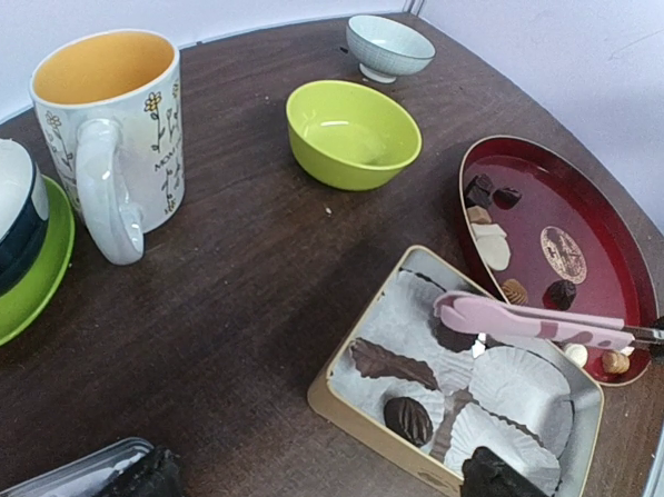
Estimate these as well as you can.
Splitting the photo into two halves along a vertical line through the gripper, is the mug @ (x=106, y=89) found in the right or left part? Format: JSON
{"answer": "left"}
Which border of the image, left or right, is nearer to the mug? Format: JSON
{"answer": "left"}
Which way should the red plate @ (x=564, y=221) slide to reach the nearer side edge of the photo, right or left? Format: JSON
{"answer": "right"}
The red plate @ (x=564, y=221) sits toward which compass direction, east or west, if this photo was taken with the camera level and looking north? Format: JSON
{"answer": "east"}
